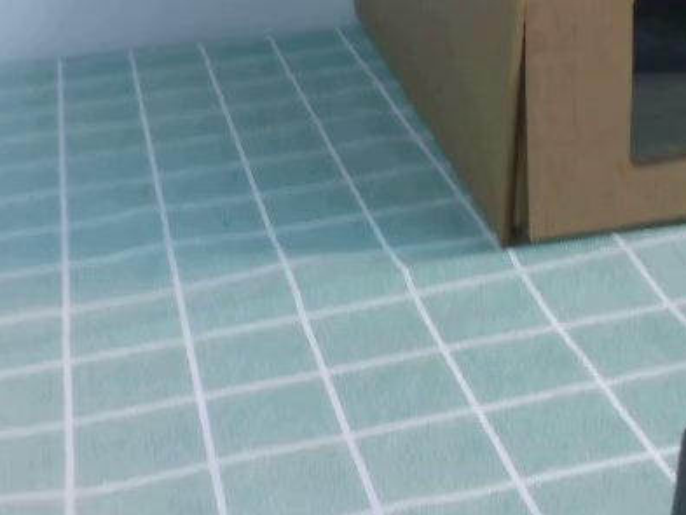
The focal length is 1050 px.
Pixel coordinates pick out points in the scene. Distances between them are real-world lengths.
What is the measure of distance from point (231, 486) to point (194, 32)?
427 millimetres

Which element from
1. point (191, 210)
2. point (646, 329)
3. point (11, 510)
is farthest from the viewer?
point (191, 210)

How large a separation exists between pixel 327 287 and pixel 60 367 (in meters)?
0.11

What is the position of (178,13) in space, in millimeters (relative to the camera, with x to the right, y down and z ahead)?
(-105, -157, 686)

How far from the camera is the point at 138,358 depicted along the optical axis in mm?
392

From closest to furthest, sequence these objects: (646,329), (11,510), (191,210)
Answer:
(11,510), (646,329), (191,210)

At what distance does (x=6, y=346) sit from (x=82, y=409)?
0.177ft

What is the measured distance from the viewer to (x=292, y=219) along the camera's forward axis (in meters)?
0.48

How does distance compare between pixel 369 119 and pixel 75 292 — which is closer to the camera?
pixel 75 292

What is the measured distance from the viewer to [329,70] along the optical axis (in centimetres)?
63.5

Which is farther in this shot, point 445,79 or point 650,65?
point 445,79

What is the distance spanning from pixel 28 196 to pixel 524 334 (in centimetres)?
25.3

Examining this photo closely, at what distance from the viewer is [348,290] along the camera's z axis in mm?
426

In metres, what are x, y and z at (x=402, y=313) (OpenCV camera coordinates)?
(0.023, 0.022, 0.411)

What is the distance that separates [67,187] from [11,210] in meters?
0.03

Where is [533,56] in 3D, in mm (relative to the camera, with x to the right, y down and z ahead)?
(74, -78, 411)

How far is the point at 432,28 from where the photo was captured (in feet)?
1.73

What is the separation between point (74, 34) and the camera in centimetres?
67.4

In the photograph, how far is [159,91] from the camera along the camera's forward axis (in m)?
0.62

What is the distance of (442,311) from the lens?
1.344 ft

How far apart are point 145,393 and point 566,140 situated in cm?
19.4

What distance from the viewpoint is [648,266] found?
432 mm

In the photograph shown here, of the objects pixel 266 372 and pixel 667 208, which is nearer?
pixel 266 372
